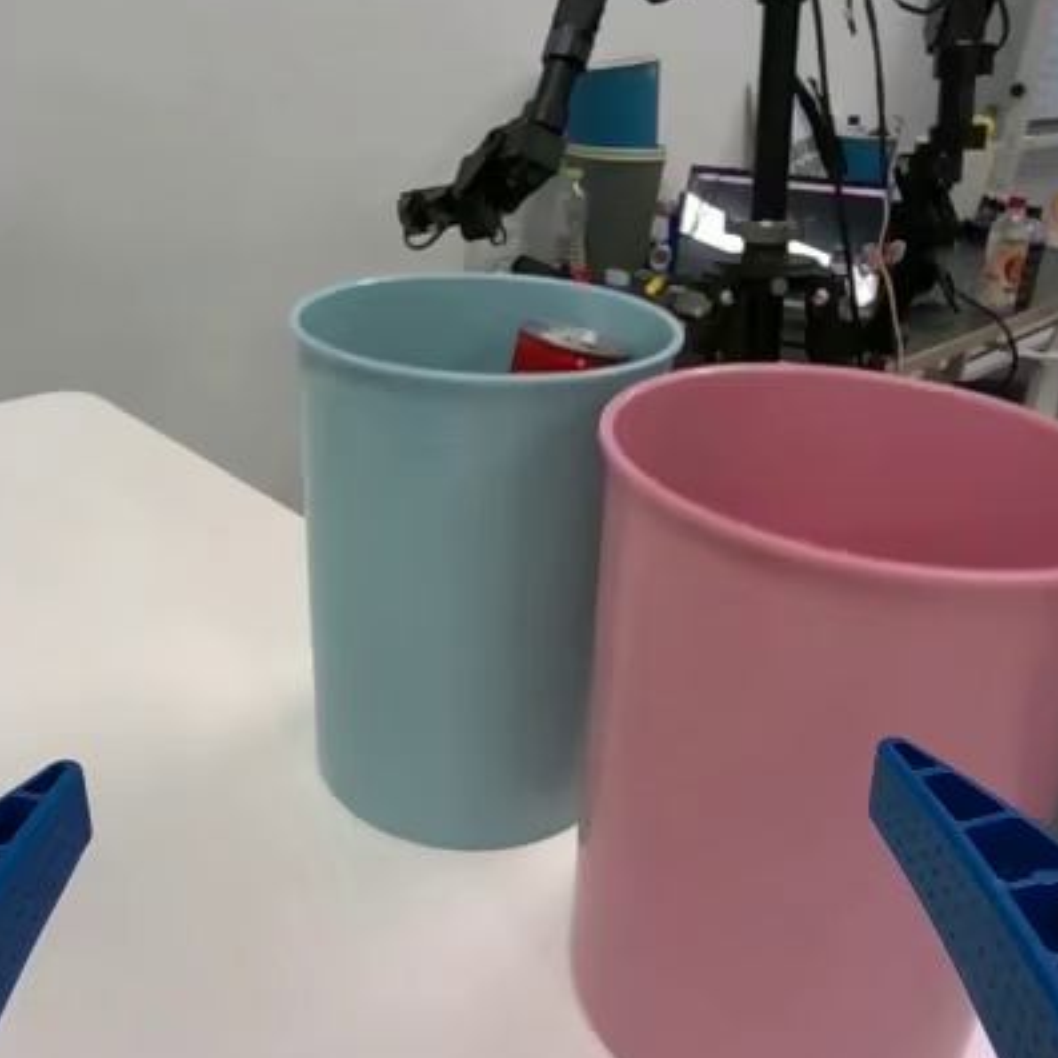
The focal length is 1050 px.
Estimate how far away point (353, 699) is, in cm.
45.2
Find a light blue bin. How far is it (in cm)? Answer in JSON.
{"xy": [451, 539], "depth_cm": 39.6}
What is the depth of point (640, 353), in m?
0.458
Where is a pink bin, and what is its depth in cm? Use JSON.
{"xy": [766, 579], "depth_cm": 26.3}
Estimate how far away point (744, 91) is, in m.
2.470
